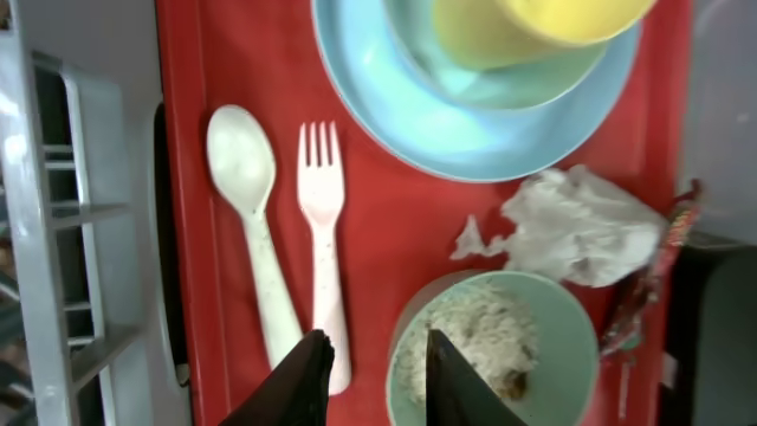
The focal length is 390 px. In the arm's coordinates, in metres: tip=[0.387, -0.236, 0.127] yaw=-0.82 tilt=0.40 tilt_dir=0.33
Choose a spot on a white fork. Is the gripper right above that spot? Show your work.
White fork: pixel (322, 213)
Going straight down, the gripper lands at: (339, 249)
Error right in the image ≈ -0.010 m
Error up in the image ≈ 0.022 m
Image right, in the arm's axes = (cos(yaw), sin(yaw)) = (cos(-0.82), sin(-0.82)) = (0.682, -0.731)
Image up, in the arm's axes = (-sin(yaw), cos(yaw)) = (0.731, 0.682)
Move = error right · image right + error up · image up = -0.010 · (0.682, -0.731) + 0.022 · (0.731, 0.682) = (0.009, 0.022) m
Target = tip + move = (0.387, -0.236) + (0.009, 0.022) = (0.396, -0.214) m
Distance to move = √(0.009² + 0.022²) = 0.024 m
Lined up (within 0.02 m)? 0.024 ≥ 0.02, so no
